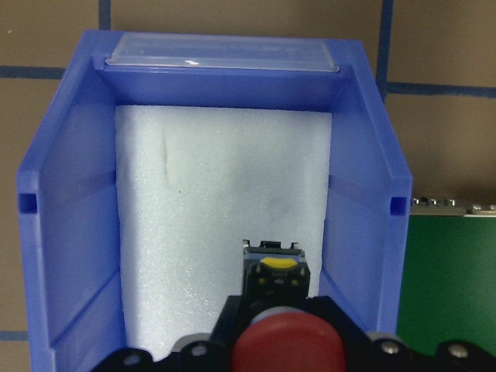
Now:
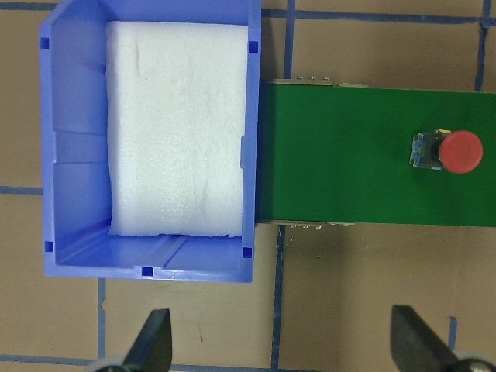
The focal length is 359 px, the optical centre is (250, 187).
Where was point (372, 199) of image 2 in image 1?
out of view
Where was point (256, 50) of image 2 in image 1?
[402, 212]
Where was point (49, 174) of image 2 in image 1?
out of view
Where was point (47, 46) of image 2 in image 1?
[34, 209]
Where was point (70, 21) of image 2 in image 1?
[68, 139]
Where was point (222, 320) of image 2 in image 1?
out of view
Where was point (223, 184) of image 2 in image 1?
hidden
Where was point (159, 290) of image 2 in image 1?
out of view
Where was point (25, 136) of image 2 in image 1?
out of view
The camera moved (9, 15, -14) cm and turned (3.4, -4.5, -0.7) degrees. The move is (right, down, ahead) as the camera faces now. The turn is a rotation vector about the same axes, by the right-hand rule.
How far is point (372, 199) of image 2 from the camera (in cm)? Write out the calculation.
Match in image 1: out of view, so can't triangulate
Depth by eye ≈ 40.4 cm
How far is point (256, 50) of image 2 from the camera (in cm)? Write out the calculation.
Match in image 1: (402, 212)
Lens distortion: small
With the camera's turn undone = (402, 212) rotated by (-3.4, 4.5, 0.7) degrees = (437, 237)
Parallax in y = 237 − 50 = 187 px
Pixels from centre = 237 − 187 = 50 px
Depth = (focal length × move down − pixels from centre × move ahead) ÷ parallax = (359 × 15 − 50 × (-14)) ÷ 187 = (5385 − (-700)) ÷ 187 = 6085 ÷ 187 = 32.5 cm
